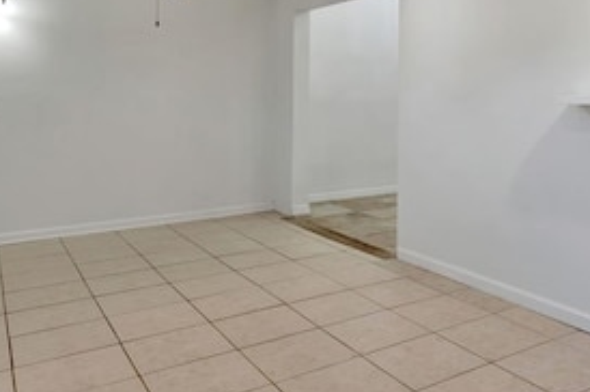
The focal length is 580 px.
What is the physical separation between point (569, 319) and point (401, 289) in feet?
3.87

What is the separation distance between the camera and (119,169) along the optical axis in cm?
640

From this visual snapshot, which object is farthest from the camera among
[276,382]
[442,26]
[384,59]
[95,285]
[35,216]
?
[384,59]

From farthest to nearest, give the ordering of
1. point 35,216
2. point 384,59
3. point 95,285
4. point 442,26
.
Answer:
point 384,59 → point 35,216 → point 95,285 → point 442,26

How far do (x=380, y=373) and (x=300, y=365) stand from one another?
41 cm

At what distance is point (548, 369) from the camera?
2.80 metres

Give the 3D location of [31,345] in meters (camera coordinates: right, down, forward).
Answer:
(-1.32, 0.74, 3.70)

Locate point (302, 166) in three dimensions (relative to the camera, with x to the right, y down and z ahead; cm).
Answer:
(13, -35, 664)

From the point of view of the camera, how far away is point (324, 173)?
742cm

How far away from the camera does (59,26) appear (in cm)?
596

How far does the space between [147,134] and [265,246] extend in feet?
6.23

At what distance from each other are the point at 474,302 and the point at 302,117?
3374mm

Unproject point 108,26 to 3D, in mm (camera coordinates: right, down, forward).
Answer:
(-1753, -1696, 6104)

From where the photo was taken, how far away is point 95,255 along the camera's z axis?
554 cm

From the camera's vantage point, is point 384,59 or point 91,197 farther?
point 384,59

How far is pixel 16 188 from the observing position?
6.08 m

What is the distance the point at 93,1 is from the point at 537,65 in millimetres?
4476

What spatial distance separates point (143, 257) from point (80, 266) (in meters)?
0.44

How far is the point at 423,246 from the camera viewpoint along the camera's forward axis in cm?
448

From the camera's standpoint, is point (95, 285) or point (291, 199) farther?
point (291, 199)

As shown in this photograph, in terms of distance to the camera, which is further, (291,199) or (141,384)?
(291,199)

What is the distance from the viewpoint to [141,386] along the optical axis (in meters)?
3.09

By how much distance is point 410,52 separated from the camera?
4.38 metres
